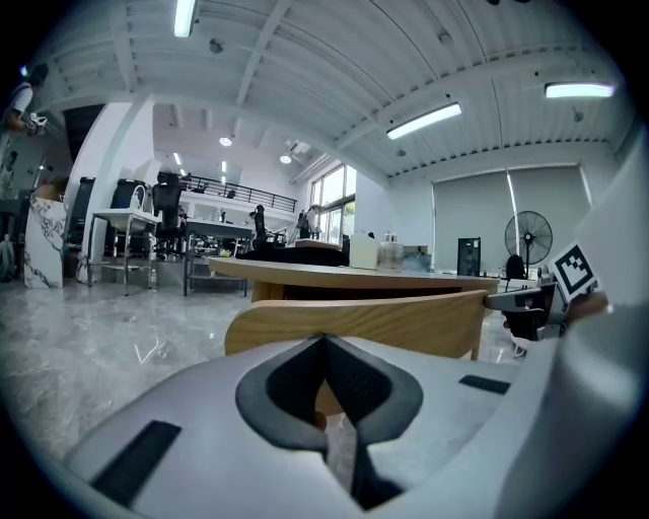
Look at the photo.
Guess how far the spot at (401, 207) is from the lens. Report lengths in meters.
3.67 m.
Guess how far the spot at (348, 188) is from the lens. Report lengths in meters.
5.63 m.
Guess how far the spot at (361, 136) is from the lens. Report lengths in meters.
2.48 m.
Guess how far the spot at (413, 137) is from the lens. Report lengths in meters.
2.23 m.
Guess how far the spot at (239, 300) is from the lens. Report lengths in meters.
1.46 m.
Guess how far the spot at (256, 241) is from the lens. Report lengths in meters.
2.77 m.
Camera distance of the spot at (424, 208), in meters?
3.20 m.
